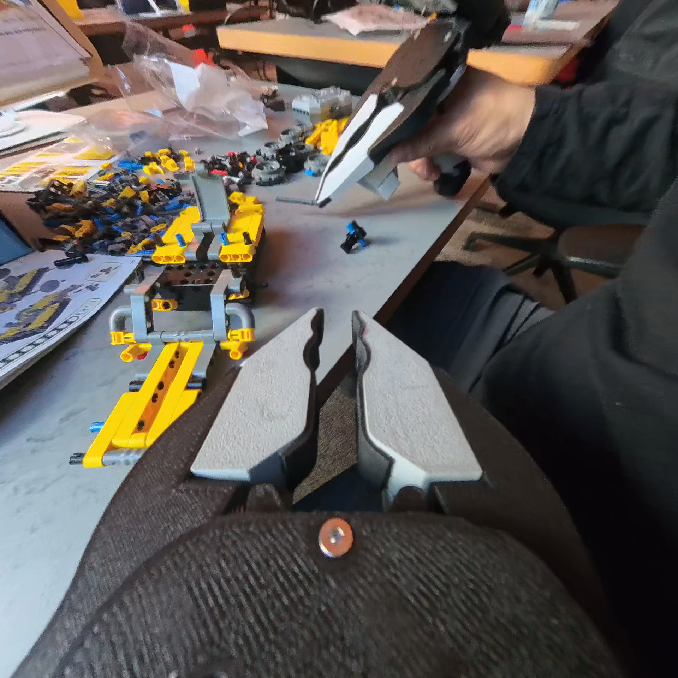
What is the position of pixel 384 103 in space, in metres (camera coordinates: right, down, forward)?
(0.041, -0.211, 0.254)

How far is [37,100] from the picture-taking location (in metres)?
0.405

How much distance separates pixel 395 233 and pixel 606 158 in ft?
0.608

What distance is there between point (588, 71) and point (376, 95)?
35.62 inches

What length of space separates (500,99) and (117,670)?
34.7 centimetres

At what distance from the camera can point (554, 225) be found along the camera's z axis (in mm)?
674

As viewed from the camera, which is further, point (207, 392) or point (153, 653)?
point (207, 392)

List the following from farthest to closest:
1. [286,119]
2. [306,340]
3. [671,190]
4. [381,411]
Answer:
[286,119], [671,190], [306,340], [381,411]

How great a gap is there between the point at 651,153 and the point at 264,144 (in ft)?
1.335

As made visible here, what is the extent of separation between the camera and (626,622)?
0.369ft

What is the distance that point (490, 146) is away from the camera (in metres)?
0.251

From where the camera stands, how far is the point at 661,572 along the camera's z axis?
100 millimetres

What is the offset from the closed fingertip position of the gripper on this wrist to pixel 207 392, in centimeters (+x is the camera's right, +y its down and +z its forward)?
(-8.0, 4.7, 2.1)

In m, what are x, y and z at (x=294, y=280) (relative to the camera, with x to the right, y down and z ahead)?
(-0.037, -0.048, 0.235)

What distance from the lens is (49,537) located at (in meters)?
0.127

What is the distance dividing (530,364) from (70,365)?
0.981 ft

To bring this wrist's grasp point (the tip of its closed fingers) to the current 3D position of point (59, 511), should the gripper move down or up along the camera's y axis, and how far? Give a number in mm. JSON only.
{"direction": "down", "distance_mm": 95}

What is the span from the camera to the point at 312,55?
59.4cm

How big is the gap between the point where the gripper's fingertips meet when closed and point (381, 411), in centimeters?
8.2

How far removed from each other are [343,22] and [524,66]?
371 millimetres

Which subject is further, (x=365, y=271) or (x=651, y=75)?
(x=651, y=75)

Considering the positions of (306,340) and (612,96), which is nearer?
(306,340)

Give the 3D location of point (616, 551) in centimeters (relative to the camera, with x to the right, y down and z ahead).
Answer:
(11.0, 8.4, 11.3)

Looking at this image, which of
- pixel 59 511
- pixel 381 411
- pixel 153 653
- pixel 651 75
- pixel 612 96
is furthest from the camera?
pixel 651 75

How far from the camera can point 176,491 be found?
0.198 feet

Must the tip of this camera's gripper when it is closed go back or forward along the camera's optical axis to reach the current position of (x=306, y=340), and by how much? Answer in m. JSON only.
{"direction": "back", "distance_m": 0.045}

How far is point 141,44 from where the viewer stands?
15.69 inches
